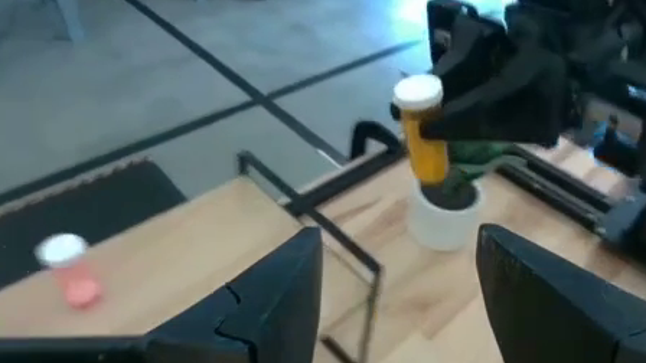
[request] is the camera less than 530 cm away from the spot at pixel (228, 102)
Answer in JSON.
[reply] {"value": true}
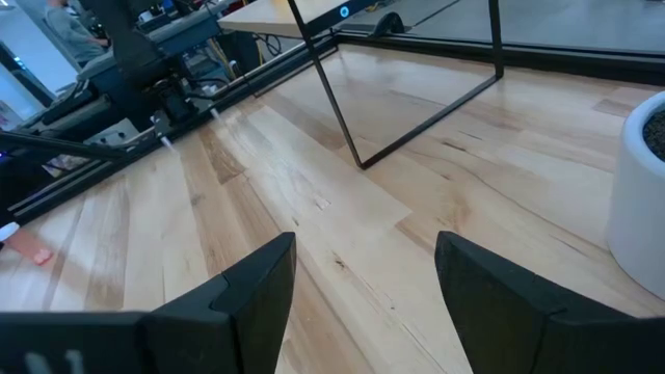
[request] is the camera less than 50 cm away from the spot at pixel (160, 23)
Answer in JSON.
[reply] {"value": false}
